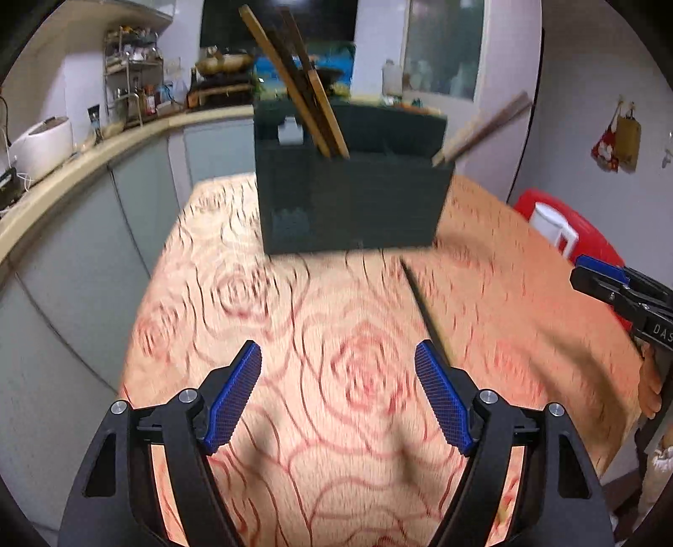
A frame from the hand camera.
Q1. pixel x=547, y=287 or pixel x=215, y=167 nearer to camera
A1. pixel x=547, y=287

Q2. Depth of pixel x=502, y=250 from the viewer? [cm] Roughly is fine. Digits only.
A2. 34

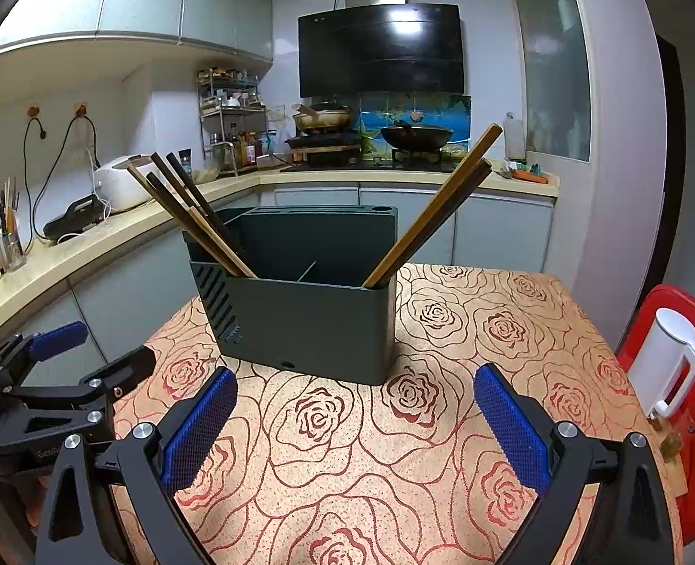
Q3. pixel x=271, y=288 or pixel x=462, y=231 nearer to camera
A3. pixel x=271, y=288

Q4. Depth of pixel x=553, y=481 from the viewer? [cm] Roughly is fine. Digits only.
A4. 4

